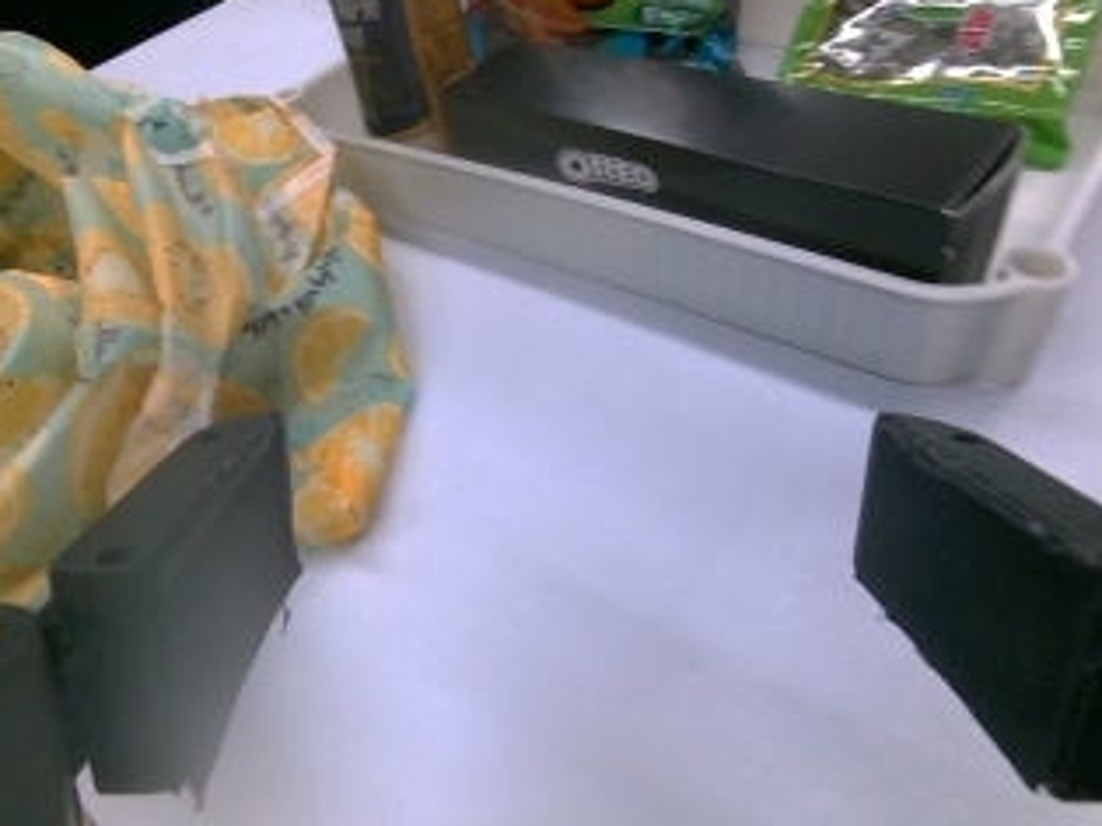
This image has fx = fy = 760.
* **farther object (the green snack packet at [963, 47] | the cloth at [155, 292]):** green snack packet
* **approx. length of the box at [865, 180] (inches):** 7.3
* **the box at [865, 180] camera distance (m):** 0.203
